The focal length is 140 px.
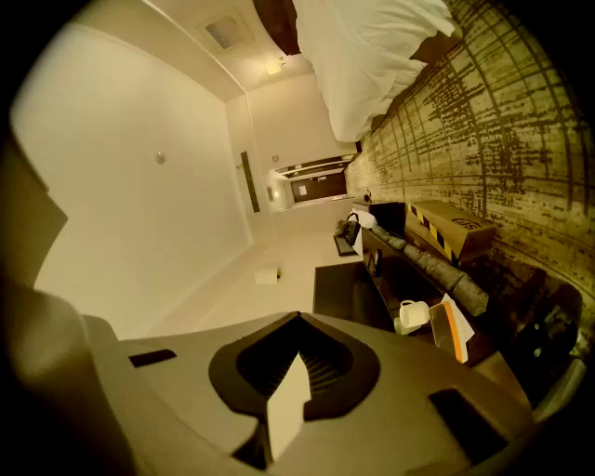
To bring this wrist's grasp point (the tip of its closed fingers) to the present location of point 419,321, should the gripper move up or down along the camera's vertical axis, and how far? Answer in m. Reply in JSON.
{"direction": "down", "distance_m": 0.219}

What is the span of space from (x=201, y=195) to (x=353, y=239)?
7.923 feet

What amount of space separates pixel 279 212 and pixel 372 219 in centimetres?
216.5

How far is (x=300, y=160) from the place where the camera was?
2.705 metres

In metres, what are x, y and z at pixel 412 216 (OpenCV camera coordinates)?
(0.843, -0.187, 0.875)

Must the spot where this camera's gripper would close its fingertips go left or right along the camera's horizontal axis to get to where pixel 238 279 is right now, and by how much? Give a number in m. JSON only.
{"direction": "left", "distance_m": 0.804}

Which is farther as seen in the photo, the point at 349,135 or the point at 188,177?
the point at 188,177

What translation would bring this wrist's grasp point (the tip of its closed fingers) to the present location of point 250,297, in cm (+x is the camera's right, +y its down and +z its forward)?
(-48.3, 51.5, 118.7)

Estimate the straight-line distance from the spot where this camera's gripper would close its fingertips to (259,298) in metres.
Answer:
1.314

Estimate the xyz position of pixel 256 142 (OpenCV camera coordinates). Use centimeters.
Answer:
(-98.4, -221.7, 269.6)

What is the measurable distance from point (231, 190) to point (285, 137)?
64.24 inches

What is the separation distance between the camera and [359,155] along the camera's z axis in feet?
8.223

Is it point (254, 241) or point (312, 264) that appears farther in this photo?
point (254, 241)

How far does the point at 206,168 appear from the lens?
2072 mm

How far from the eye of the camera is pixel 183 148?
5.127 feet

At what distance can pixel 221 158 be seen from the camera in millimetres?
2444

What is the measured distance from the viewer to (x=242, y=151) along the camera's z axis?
2.770 m

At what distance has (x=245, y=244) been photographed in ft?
9.979

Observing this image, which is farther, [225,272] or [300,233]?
[300,233]

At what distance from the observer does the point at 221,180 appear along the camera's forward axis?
244.8 centimetres

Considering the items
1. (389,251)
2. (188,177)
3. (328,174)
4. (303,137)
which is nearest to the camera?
(389,251)

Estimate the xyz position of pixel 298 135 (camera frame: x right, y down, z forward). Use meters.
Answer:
(-0.020, -2.233, 2.538)

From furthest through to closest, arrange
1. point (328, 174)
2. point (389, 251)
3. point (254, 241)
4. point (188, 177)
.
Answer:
point (328, 174) > point (254, 241) > point (188, 177) > point (389, 251)

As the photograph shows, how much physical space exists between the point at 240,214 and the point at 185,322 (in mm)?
2410

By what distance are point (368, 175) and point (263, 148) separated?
227.5cm

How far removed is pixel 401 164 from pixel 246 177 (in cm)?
295.2

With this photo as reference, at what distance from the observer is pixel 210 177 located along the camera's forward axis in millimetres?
2160
